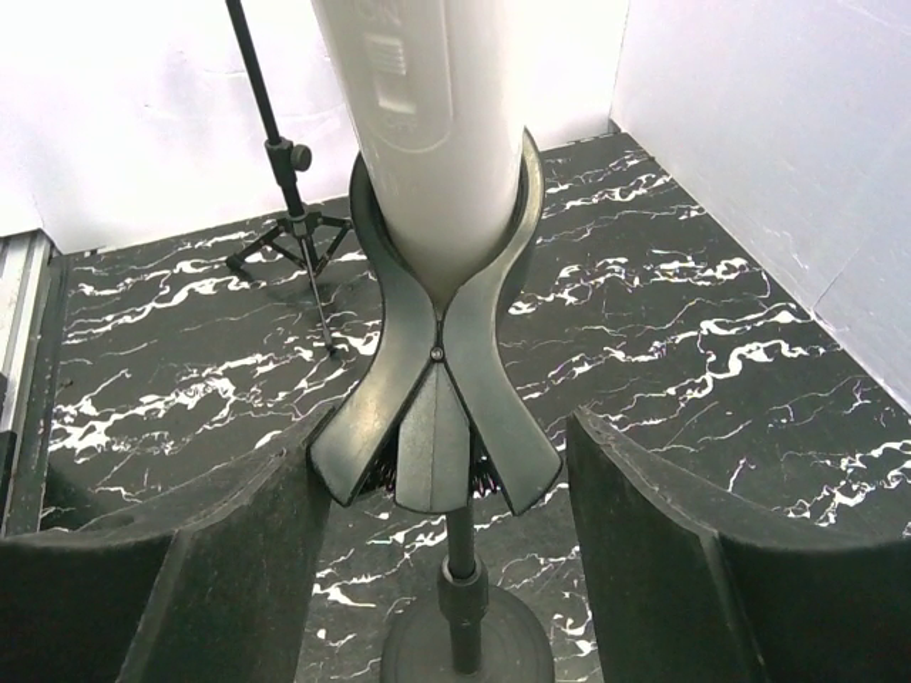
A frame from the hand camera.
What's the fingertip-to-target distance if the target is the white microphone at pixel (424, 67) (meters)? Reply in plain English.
Distance is 0.093 metres.

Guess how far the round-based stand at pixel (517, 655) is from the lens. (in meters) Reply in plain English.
Looks like 0.359 metres.

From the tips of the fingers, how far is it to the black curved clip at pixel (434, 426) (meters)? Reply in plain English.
About 0.030 metres.

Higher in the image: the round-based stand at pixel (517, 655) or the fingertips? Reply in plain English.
In the image, the fingertips appear higher than the round-based stand at pixel (517, 655).

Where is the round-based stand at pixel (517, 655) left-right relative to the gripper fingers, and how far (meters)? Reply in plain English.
From here, 0.041 metres to the right.

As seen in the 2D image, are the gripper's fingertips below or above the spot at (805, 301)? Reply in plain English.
The gripper's fingertips appear below the spot at (805, 301) in the 2D image.

